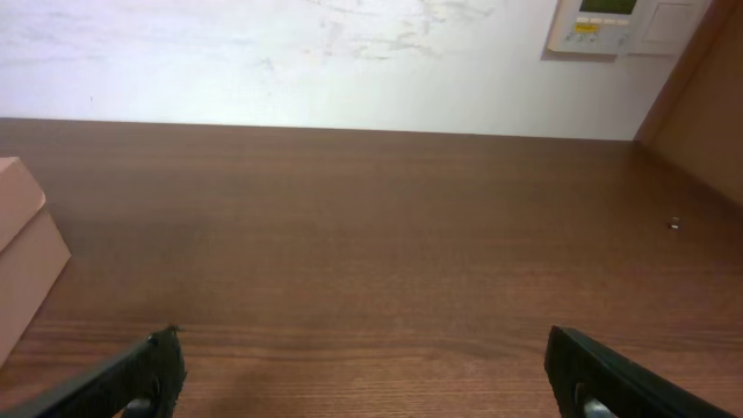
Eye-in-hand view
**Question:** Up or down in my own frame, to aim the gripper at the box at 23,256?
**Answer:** down

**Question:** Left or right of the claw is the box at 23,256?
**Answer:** left

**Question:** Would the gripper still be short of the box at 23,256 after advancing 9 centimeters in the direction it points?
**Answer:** yes

